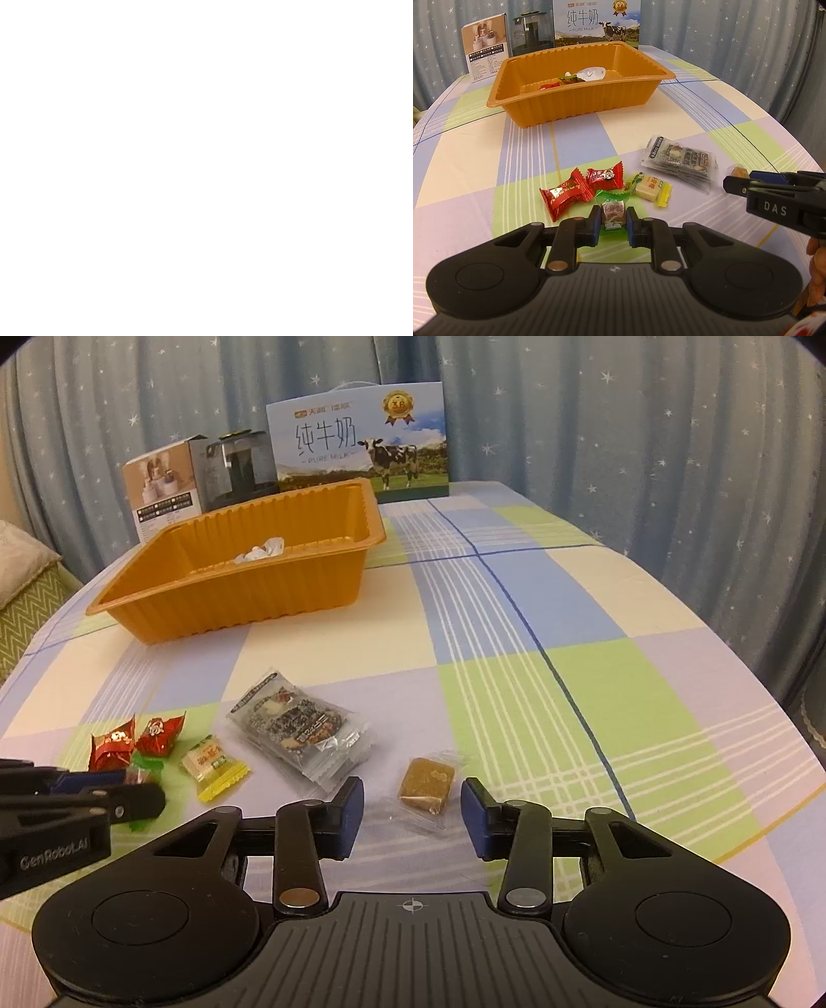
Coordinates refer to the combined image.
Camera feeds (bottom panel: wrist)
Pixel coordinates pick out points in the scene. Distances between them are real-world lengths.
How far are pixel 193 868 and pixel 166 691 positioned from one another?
0.798 ft

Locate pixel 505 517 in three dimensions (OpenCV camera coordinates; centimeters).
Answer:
(12.5, -23.5, 46.8)

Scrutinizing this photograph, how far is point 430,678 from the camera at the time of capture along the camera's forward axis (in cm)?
24.0

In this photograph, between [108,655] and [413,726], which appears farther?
[108,655]

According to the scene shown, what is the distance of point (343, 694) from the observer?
0.770 ft

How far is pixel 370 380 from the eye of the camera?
1.823 feet

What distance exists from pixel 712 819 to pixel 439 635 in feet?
0.697

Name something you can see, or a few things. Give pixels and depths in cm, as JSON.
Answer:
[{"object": "brown sweet", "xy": [425, 784], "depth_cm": 16.7}]

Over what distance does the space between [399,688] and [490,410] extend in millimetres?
712

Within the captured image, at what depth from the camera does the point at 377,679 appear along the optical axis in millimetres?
243

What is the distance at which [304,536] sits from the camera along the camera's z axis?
0.420 meters

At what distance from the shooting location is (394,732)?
0.684 feet

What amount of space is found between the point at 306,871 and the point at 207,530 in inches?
18.30

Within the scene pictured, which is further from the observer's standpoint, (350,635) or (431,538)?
(431,538)

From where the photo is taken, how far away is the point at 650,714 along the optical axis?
19.9 centimetres

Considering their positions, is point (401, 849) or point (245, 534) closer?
point (401, 849)

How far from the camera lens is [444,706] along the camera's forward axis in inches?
8.64

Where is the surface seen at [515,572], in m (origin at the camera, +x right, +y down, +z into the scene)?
(0.099, -0.116, 0.346)
